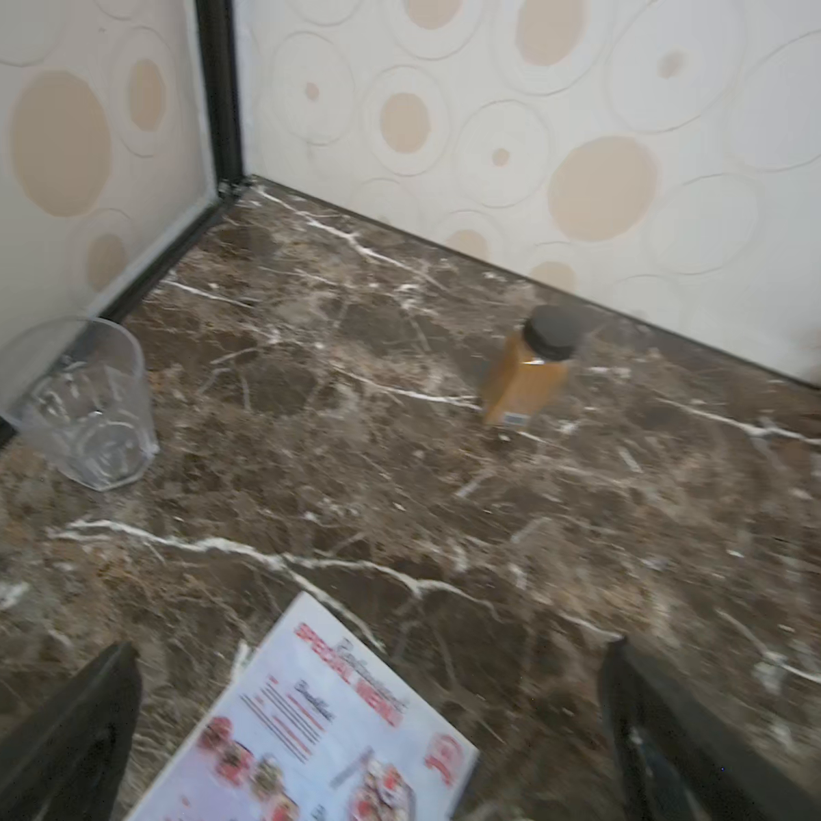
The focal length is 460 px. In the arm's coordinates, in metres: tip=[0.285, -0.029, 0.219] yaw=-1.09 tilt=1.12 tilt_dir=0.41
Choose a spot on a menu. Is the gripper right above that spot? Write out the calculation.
Menu: pixel (319, 742)
Where the gripper would land: (316, 742)
Offset right in the picture ≈ 0.001 m
Offset up in the picture ≈ 0.000 m
Picture right, in the arm's axes = (cos(yaw), sin(yaw)) = (cos(-1.09), sin(-1.09)) = (0.462, -0.887)
Picture up, in the arm's axes = (-sin(yaw), cos(yaw)) = (0.887, 0.462)
Move = offset right × picture right + offset up × picture up = 0.001 × (0.462, -0.887) + 0.000 × (0.887, 0.462) = (0.000, -0.001) m
New position = tip + move = (0.285, -0.029) + (0.000, -0.001) = (0.285, -0.030) m
Length of the move = √(0.000² + (-0.001)²) = 0.001 m
Lined up (within 0.02 m)? 0.001 < 0.02, so yes
